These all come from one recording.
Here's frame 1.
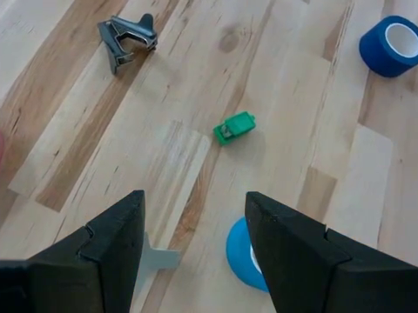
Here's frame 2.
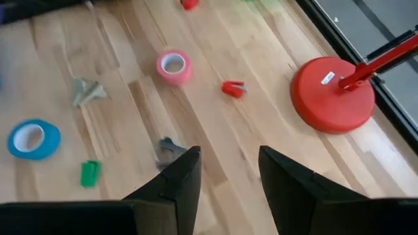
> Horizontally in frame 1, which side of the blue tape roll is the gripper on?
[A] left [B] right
A
